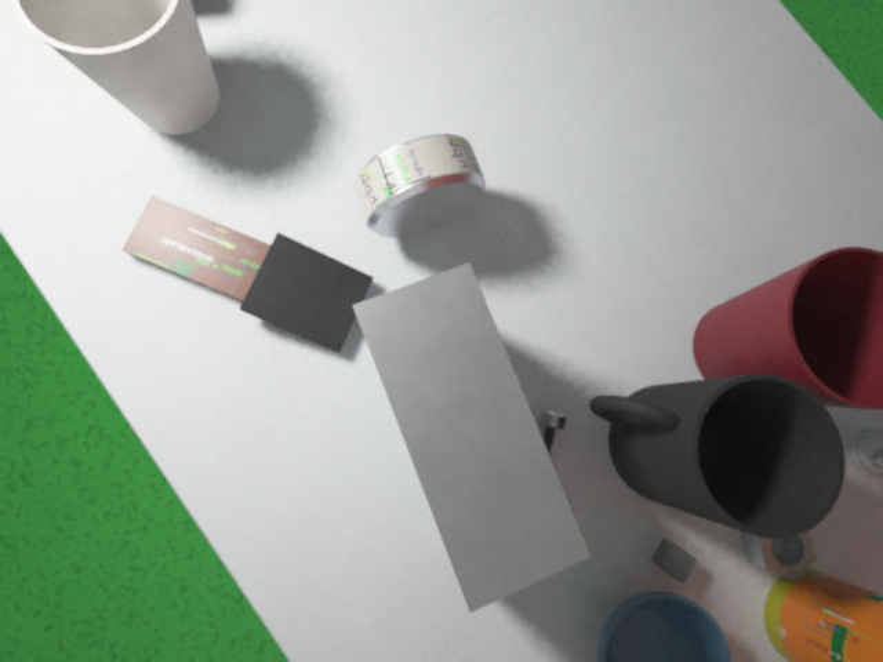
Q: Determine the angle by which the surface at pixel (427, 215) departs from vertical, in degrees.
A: Roughly 0 deg.
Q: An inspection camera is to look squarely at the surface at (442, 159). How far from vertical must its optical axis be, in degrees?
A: Roughly 15 deg.
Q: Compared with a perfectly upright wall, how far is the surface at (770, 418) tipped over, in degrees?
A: Roughly 0 deg.
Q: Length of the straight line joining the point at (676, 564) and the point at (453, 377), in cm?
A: Roughly 22 cm.
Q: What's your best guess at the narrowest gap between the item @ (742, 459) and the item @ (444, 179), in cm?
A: Roughly 15 cm.
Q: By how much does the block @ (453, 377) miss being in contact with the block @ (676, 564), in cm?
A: Roughly 9 cm.
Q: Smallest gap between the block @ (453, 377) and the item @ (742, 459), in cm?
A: Roughly 5 cm.
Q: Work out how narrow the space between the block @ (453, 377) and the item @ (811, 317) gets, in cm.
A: Roughly 15 cm.
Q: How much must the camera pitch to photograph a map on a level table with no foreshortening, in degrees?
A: Roughly 10 deg.
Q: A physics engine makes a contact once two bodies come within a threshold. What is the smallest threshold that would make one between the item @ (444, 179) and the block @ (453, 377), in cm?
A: Roughly 6 cm.
